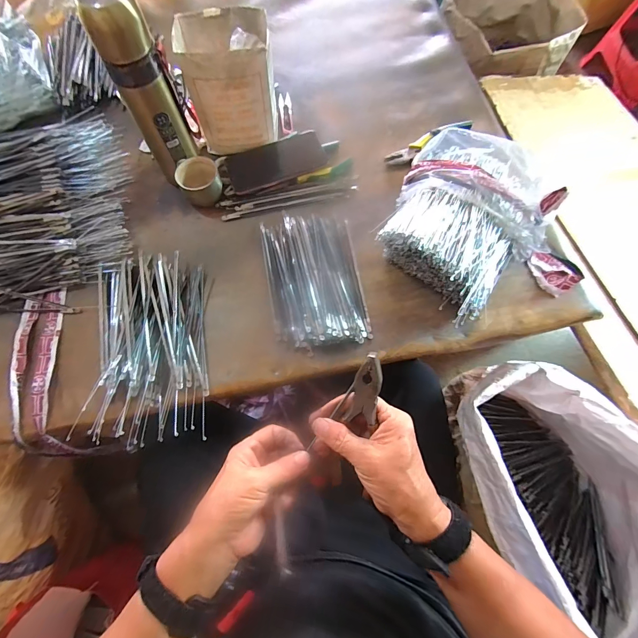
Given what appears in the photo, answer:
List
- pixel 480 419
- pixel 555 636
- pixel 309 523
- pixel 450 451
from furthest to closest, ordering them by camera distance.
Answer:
pixel 450 451, pixel 480 419, pixel 309 523, pixel 555 636

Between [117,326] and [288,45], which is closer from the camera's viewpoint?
[117,326]

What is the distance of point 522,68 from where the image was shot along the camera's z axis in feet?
3.185

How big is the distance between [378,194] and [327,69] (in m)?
0.287

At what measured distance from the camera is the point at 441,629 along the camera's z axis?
328 millimetres

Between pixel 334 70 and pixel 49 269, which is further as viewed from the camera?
pixel 334 70

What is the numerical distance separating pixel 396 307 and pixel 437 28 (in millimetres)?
587

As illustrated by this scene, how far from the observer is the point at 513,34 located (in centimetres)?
115.6

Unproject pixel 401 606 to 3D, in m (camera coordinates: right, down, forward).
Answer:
(0.083, 0.294, 0.339)

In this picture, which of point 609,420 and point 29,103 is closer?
point 609,420

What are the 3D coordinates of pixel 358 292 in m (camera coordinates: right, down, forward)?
(0.052, -0.036, 0.464)

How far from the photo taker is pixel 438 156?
0.509 meters

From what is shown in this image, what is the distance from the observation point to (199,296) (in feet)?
1.535

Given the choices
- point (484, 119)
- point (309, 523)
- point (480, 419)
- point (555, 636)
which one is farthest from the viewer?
point (484, 119)

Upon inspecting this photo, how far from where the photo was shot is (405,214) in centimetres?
45.0

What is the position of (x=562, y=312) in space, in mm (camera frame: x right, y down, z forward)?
(326, -8, 472)

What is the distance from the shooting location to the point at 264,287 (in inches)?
18.84

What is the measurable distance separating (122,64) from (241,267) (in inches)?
10.63

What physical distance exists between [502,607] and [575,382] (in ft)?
1.153

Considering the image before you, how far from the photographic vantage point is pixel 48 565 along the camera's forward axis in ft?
2.131

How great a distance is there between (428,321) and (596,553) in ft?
1.768

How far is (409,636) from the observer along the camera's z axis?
306 mm

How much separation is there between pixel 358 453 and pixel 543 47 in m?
1.181
